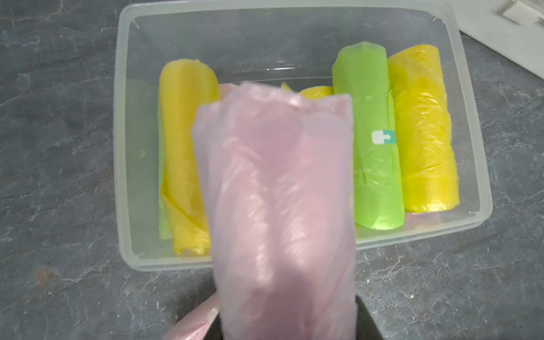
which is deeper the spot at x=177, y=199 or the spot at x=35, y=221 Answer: spot at x=35, y=221
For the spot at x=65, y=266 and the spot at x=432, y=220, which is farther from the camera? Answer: spot at x=65, y=266
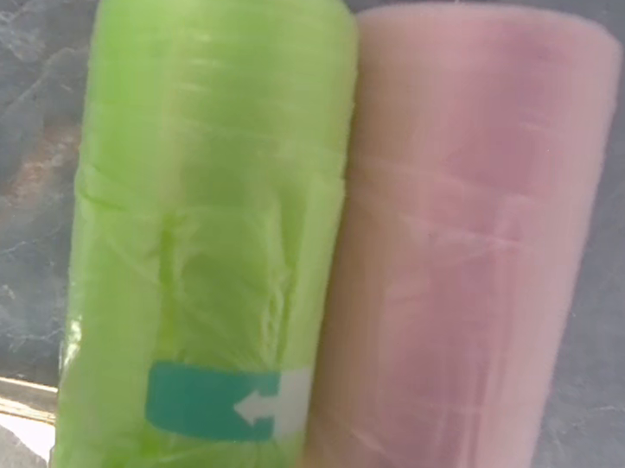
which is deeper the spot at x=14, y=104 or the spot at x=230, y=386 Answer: spot at x=14, y=104
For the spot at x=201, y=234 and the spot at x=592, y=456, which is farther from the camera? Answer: spot at x=592, y=456
